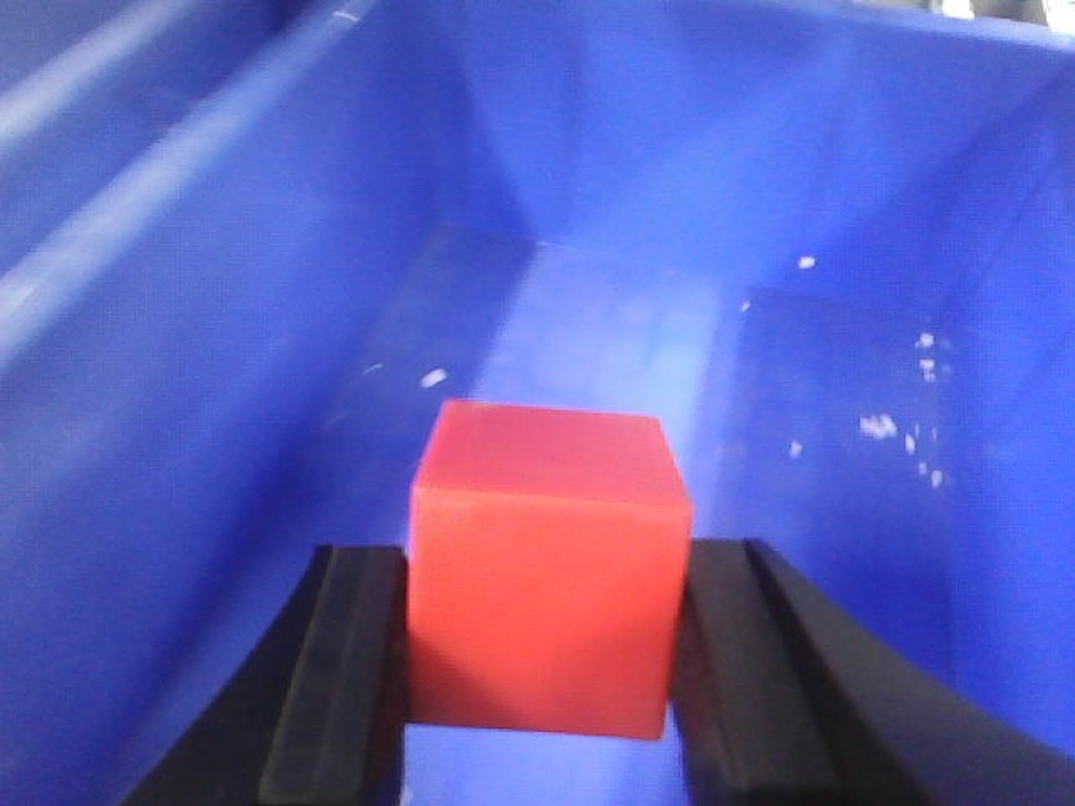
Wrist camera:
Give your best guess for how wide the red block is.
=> 3.3 centimeters
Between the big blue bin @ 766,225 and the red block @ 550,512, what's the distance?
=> 40.5 centimeters
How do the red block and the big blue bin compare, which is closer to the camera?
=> the red block
